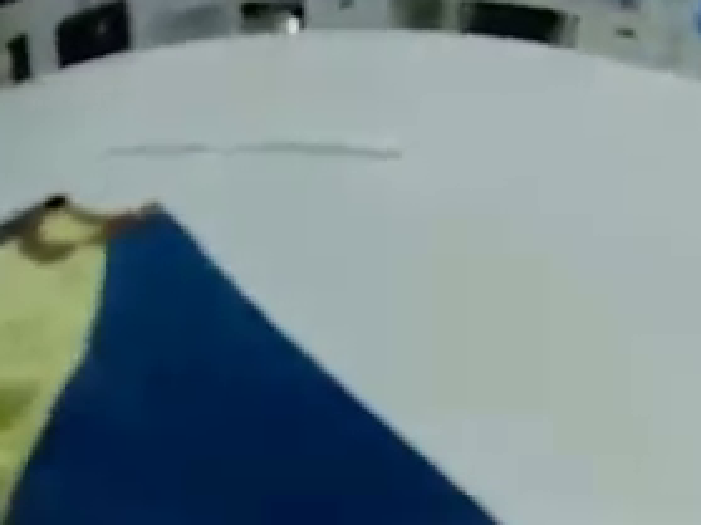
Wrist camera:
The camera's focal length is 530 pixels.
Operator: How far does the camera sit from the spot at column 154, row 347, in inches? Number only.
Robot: 8.7
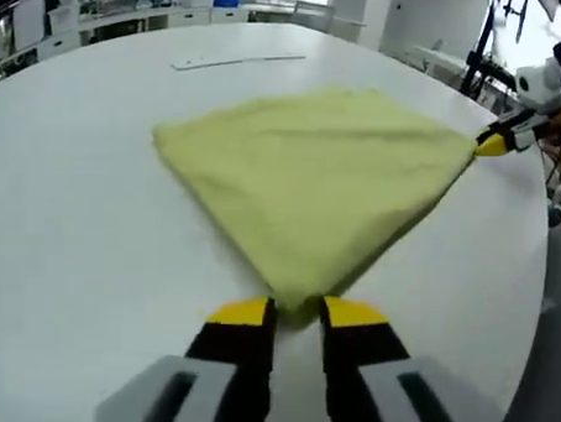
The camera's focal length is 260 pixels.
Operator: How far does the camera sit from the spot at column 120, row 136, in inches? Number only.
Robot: 9.0
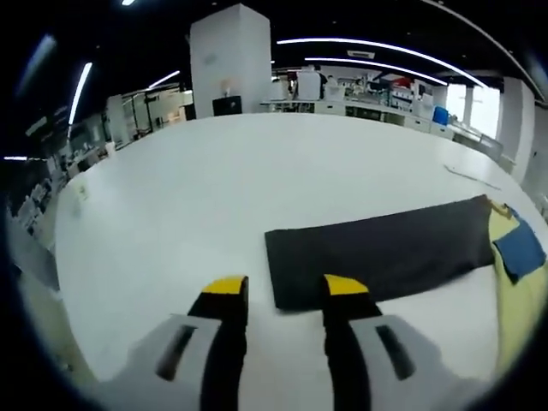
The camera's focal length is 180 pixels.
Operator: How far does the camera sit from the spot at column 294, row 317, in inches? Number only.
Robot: 4.7
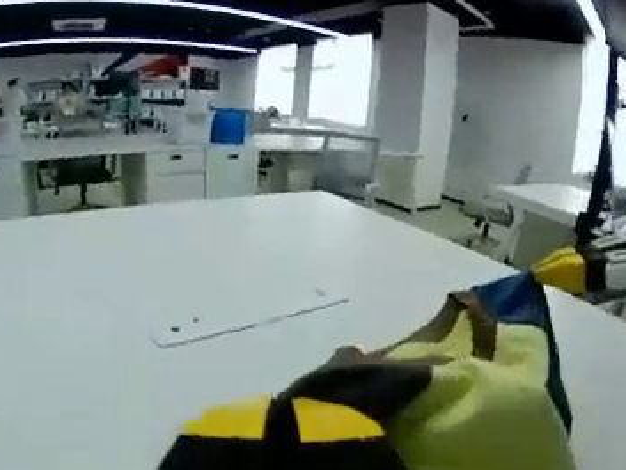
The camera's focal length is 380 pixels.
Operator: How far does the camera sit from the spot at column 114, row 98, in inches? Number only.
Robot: 190.1
